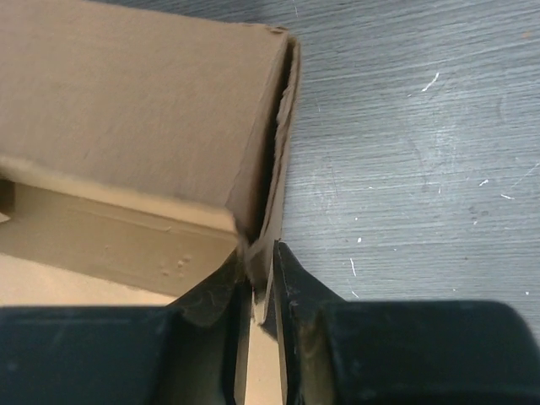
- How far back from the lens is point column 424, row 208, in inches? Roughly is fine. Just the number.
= 9
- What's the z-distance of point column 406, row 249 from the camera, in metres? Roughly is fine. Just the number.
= 0.24
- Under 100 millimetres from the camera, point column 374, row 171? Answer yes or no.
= no
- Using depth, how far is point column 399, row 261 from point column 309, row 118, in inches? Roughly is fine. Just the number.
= 5
